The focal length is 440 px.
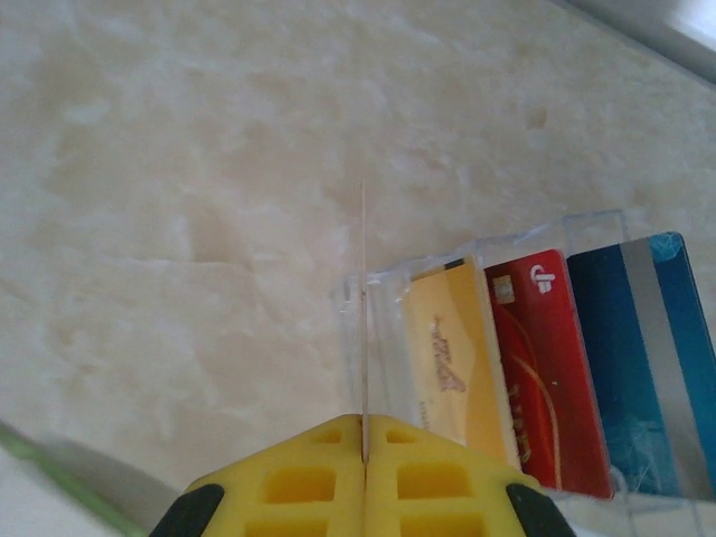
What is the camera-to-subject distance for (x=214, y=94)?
0.827 ft

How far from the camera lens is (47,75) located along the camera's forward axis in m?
0.244

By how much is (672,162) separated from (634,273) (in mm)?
177

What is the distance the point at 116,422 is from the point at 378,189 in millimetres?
182

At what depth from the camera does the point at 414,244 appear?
0.248m

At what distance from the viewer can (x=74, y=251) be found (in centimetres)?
22.9

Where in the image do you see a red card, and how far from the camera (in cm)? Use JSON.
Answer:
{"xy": [543, 369], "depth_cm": 16.1}

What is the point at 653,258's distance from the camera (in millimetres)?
146

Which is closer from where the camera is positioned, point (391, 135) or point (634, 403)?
point (634, 403)

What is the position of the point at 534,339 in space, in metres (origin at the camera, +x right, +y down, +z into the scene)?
(0.066, 0.025, 0.163)

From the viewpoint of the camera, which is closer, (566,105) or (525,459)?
(525,459)

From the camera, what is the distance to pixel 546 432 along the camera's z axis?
160 millimetres

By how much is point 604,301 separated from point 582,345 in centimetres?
2.0

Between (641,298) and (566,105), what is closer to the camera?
(641,298)

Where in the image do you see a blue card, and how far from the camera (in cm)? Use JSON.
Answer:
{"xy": [638, 346], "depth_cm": 14.9}

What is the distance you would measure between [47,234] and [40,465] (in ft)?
0.378

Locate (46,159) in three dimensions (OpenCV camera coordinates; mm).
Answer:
(-169, -62, 236)

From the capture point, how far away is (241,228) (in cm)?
24.0

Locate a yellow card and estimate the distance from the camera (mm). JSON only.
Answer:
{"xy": [446, 359], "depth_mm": 186}

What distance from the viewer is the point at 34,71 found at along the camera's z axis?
0.244m
